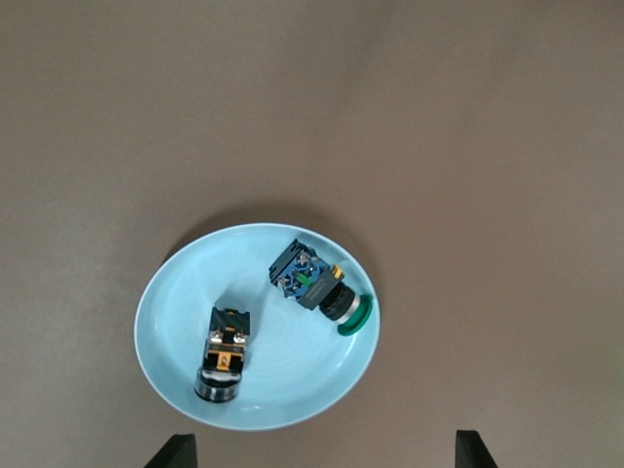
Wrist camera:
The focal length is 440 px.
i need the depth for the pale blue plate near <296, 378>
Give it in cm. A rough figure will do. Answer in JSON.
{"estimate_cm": 39}
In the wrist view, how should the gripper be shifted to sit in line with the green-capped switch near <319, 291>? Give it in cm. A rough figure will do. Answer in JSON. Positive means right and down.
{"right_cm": -2, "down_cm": -4}
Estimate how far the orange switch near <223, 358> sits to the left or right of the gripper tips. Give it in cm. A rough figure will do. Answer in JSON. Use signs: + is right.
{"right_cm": -9}
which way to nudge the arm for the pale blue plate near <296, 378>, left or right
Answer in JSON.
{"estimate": "left"}
